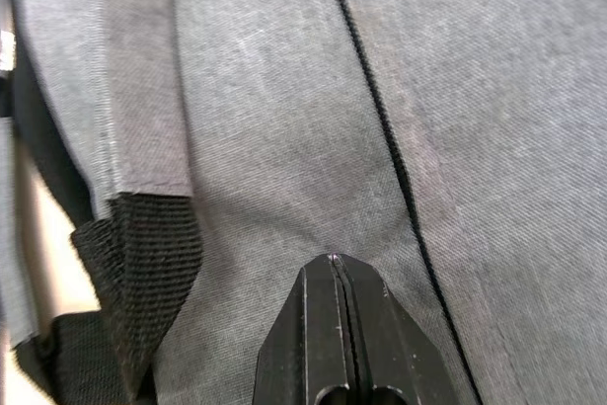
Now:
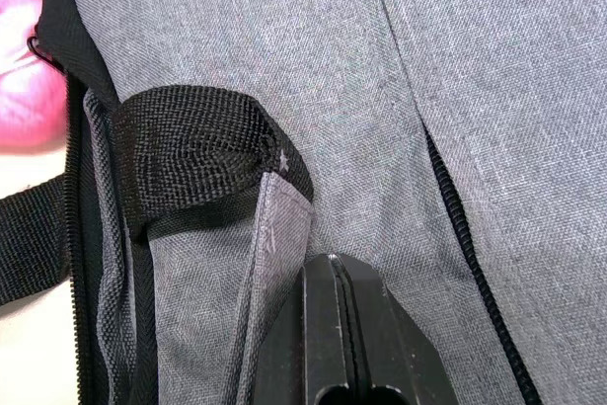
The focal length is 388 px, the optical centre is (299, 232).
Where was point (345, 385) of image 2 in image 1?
on the gripper
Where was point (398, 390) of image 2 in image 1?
on the gripper
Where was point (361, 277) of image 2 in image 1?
on the gripper
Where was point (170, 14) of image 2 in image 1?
out of view
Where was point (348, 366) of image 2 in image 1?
on the gripper
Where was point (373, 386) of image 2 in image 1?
on the gripper
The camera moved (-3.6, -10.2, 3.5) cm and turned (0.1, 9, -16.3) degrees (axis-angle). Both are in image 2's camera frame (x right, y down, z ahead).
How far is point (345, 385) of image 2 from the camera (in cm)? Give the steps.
Match in image 1: it moves with the camera, so can't triangulate
Depth: about 5.8 cm
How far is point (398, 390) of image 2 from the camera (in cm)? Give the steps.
Match in image 1: it moves with the camera, so can't triangulate
Depth: about 5.8 cm
